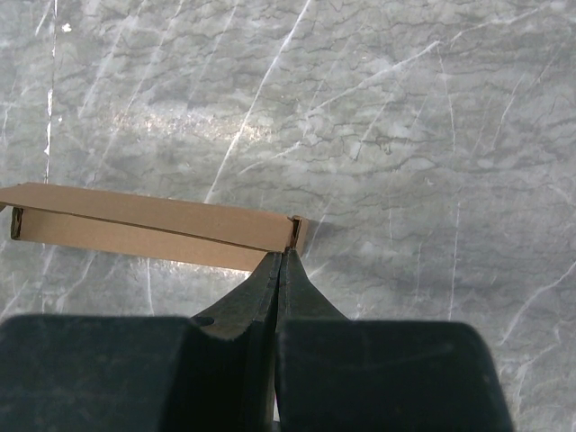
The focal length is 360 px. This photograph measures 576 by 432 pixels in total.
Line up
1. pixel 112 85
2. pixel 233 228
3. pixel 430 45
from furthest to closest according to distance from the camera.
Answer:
pixel 112 85, pixel 430 45, pixel 233 228

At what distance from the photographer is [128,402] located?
1.17 inches

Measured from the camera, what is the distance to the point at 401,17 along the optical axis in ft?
0.720

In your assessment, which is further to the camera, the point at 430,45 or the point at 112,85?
the point at 112,85

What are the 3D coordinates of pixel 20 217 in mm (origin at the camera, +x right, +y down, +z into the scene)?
(-125, 2, 160)

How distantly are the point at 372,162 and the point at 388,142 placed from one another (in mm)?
16

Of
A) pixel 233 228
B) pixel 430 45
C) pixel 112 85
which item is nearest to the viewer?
pixel 233 228

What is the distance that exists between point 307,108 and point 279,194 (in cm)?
5.9

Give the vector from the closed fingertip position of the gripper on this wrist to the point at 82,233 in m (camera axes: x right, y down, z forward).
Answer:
(-0.096, -0.009, 0.018)

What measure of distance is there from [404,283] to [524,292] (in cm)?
7.6

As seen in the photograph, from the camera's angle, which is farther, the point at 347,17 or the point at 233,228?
the point at 347,17

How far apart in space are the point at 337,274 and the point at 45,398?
0.699 ft

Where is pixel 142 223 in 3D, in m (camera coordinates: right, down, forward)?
(-0.065, 0.004, 0.152)

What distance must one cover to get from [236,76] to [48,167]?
149mm

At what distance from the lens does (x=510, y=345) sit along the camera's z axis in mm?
229

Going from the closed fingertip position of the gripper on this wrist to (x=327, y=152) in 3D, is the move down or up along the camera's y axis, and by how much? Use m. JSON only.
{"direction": "up", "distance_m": 0.058}

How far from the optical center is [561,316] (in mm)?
225

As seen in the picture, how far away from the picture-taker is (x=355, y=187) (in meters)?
0.230

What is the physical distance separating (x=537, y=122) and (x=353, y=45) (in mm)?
124

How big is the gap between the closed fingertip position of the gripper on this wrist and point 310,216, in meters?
0.088

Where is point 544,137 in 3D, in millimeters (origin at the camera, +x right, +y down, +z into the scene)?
(155, -48, 217)

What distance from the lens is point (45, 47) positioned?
0.242 metres

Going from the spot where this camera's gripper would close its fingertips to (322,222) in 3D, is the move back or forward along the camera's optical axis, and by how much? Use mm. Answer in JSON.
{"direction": "forward", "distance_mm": 85}

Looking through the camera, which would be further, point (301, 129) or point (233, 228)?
point (301, 129)

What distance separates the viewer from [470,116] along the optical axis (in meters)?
0.220

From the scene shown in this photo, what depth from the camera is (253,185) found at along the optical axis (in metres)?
0.236

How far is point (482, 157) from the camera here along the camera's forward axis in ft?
0.727
